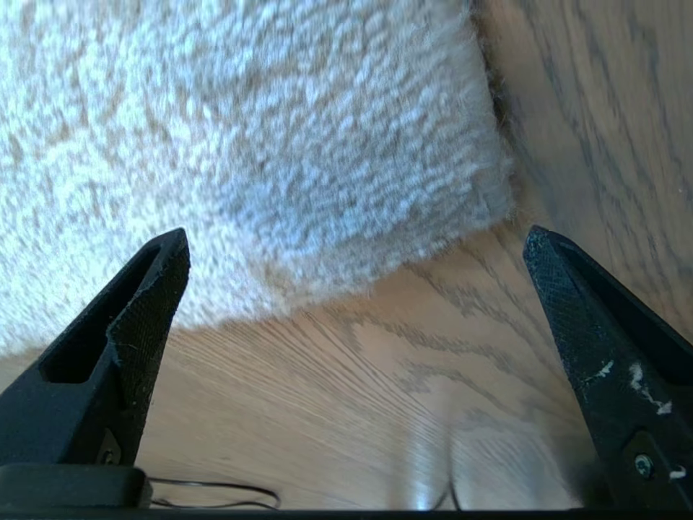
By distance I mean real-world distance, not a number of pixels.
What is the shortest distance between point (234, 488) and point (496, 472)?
356mm

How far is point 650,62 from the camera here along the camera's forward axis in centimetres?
12.2

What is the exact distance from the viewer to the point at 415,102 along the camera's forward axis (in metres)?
0.119

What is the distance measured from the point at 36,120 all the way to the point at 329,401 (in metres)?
0.273

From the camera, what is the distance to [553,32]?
0.379ft

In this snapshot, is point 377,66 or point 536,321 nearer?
point 377,66

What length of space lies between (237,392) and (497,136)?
0.263 m

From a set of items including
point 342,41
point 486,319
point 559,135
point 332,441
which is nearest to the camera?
point 342,41

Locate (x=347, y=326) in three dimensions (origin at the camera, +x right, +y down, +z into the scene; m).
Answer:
(0.000, 0.035, 0.242)

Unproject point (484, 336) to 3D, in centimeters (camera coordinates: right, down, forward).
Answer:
(7.2, 4.1, 25.1)

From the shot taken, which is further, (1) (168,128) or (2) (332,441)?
(2) (332,441)

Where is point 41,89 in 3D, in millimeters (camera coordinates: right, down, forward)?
(-78, -44, 114)

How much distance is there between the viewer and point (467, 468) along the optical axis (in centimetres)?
50.4

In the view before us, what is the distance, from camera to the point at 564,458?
441 millimetres

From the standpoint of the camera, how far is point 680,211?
169 mm

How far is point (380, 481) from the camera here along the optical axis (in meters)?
0.576

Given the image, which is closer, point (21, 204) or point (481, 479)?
point (21, 204)

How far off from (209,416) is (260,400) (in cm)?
6.4

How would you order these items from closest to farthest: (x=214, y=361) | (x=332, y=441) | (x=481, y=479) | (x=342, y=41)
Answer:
1. (x=342, y=41)
2. (x=214, y=361)
3. (x=332, y=441)
4. (x=481, y=479)

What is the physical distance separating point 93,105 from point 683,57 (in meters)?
0.150

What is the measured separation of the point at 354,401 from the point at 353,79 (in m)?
0.277

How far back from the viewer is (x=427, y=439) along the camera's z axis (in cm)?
42.3

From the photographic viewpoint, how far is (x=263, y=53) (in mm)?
104
